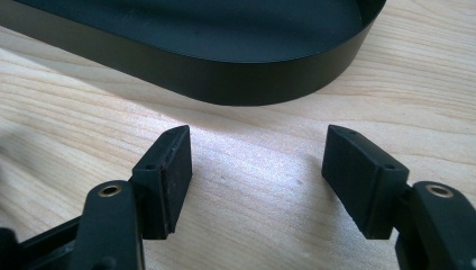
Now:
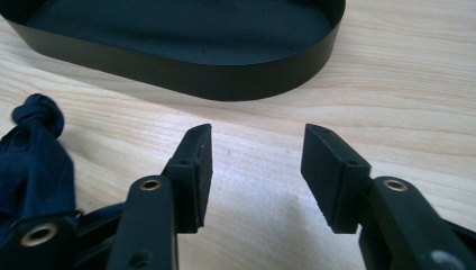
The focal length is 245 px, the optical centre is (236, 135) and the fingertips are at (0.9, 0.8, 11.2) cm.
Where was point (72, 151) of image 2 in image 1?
[12, 162]
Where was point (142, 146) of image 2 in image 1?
[108, 162]
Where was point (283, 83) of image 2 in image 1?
[297, 88]
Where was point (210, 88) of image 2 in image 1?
[203, 87]
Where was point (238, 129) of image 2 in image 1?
[238, 145]
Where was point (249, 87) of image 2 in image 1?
[254, 90]
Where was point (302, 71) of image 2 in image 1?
[323, 74]
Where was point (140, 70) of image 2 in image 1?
[114, 55]
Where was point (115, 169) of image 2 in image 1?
[69, 193]
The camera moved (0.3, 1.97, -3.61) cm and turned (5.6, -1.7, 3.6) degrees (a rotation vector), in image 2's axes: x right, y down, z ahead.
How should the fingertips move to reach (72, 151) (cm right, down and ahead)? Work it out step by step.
Same point in image 1: (12, 162)
Lens distortion: small
With the camera's turn undone = (12, 162) rotated by (-5.6, 1.7, -3.6) degrees = (24, 199)
Disparity in x = 24 − 72 = -48 px
Pixels from centre = 24 − 236 = -212 px
Depth = (focal length × move right − pixels from centre × move ahead) ÷ disparity = (245 × 0.3 − (-212) × (-3.61)) ÷ (-48) = (73.5 − 765.32) ÷ (-48) = -691.82 ÷ (-48) = 14.4 cm
Right of the camera ≈ -9.8 cm
Down from the camera ≈ 0.9 cm
Offset = (right, down, depth) − fingertips = (-9.8, 0.9, 14.4) − (0.9, 0.8, 11.2) = (-10.7, 0.1, 3.2) cm
Would the fingertips close on that exact spot? no
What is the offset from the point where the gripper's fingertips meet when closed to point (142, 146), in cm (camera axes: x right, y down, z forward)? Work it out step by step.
Same point in image 1: (108, 162)
Lens distortion: small
With the camera's turn undone = (108, 162) rotated by (-5.6, 1.7, -3.6) degrees = (118, 194)
Disparity in y = 194 − 146 = 48 px
Pixels from centre = 194 − 135 = 59 px
Depth = (focal length × move down − pixels from centre × move ahead) ÷ disparity = (245 × 1.97 − 59 × (-3.61)) ÷ 48 = (482.65 − (-212.99)) ÷ 48 = 695.64 ÷ 48 = 14.5 cm
Right of the camera = (x − centre x) × depth ÷ focal length = (142 − 236) × 14.5 ÷ 245 = -5.6 cm
Down from the camera = (y − centre y) × depth ÷ focal length = (146 − 135) × 14.5 ÷ 245 = 0.7 cm
Offset = (right, down, depth) − fingertips = (-5.6, 0.7, 14.5) − (0.9, 0.8, 11.2) = (-6.5, -0.1, 3.3) cm
Would the fingertips close on that exact spot? no
